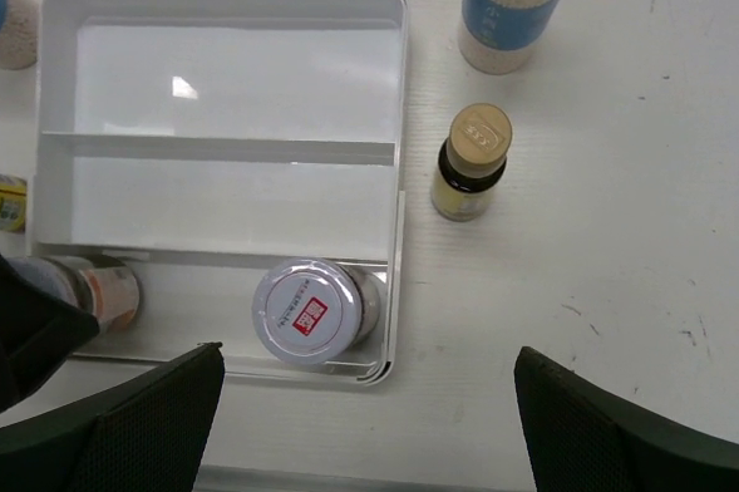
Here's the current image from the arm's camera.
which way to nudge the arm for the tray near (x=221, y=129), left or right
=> Left, no doubt.
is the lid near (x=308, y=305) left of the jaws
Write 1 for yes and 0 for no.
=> 1
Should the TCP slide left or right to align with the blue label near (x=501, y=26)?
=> For the blue label near (x=501, y=26), it's right.
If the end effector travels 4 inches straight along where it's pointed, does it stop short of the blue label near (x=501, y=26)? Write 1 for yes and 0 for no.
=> 1
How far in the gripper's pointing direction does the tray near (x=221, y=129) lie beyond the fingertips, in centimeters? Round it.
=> The tray near (x=221, y=129) is 26 centimeters ahead.
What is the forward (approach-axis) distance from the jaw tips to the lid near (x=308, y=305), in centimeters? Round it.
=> 9 centimeters more.
